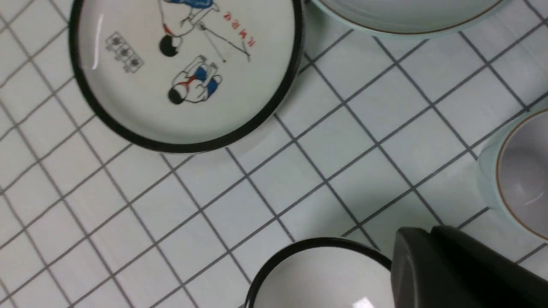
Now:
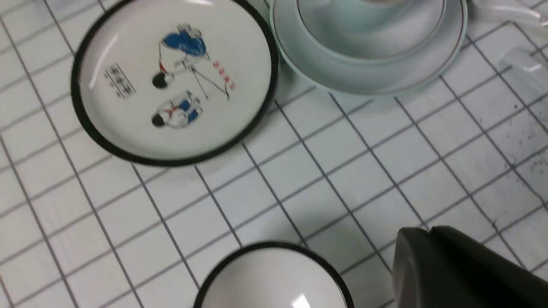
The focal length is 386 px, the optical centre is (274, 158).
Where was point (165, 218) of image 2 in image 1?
[202, 207]
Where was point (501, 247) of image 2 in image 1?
out of view
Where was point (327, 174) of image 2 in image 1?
[380, 142]
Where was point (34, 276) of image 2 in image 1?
[84, 273]
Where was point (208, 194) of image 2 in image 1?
[244, 177]
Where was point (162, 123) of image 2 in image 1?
[180, 98]
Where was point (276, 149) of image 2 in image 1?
[315, 116]
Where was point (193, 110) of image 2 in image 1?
[211, 79]
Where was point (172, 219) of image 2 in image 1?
[210, 207]
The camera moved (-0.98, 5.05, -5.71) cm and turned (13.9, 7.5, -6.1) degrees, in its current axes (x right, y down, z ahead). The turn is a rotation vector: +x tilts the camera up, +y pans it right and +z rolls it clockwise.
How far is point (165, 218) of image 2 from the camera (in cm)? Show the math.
Same point in image 1: (202, 207)
Lens distortion: small
Without the rotation = (202, 207) rotated by (-13.9, -7.5, 6.1) degrees = (131, 299)
Parallax in y = 299 - 218 = 81 px
Pixels from centre = 299 - 158 = 141 px
Depth = (focal length × move down - pixels from centre × move ahead) / parallax = (386 × 5.05 - 141 × (-5.71)) / 81 = (1949.3 - (-805.11)) / 81 = 2754.41 / 81 = 34.0 cm
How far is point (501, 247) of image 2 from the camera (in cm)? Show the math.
Same point in image 1: out of view, so can't triangulate
Depth by eye ≈ 32.9 cm
